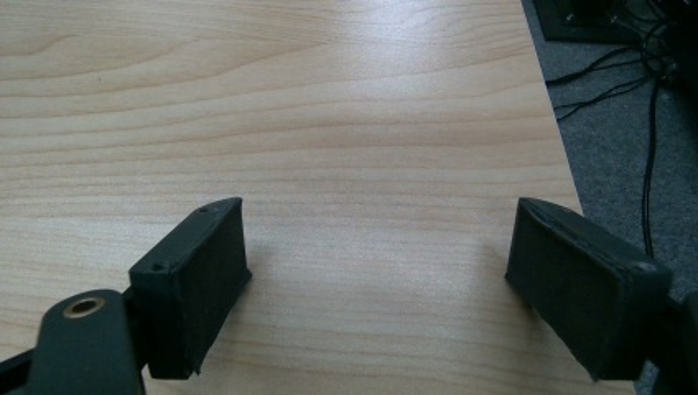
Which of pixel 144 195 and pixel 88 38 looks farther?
pixel 88 38

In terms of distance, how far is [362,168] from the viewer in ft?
0.402

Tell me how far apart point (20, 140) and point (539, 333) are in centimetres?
18.2

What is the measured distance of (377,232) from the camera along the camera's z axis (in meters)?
0.111

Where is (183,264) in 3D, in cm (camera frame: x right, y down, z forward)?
(-2.9, 1.2, 6.3)

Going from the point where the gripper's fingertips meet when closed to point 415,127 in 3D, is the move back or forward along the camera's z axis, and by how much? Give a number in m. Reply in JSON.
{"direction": "forward", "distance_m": 0.018}

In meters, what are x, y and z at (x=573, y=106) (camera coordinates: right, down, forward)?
(0.813, -0.328, 1.282)

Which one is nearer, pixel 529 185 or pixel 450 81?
pixel 529 185

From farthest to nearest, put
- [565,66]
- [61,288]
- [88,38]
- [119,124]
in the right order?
[565,66] → [88,38] → [119,124] → [61,288]

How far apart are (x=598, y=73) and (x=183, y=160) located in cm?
166.2

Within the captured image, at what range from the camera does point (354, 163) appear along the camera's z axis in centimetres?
12.3

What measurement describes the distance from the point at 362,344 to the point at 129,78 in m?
0.135

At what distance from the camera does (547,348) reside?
9.6cm

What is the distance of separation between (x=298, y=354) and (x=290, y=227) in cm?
3.7

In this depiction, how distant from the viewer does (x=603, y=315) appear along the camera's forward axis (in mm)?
63

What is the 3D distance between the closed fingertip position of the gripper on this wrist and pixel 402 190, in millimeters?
14

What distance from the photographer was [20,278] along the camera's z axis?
4.08 inches

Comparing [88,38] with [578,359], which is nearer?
[578,359]

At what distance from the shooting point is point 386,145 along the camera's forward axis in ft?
0.417

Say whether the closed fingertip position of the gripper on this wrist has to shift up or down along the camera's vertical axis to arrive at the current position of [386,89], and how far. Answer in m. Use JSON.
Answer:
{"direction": "up", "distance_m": 0.048}

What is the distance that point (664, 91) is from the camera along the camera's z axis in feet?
4.298

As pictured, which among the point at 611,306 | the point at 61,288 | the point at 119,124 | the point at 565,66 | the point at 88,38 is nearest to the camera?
the point at 611,306

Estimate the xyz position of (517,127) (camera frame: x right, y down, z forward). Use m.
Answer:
(0.062, -0.026, 0.131)

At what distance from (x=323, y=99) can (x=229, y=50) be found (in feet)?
0.161

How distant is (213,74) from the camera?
143mm

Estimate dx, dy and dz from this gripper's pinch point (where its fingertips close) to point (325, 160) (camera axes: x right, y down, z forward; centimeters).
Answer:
(-1.7, -1.9, 1.2)

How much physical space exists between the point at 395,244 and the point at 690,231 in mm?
1364
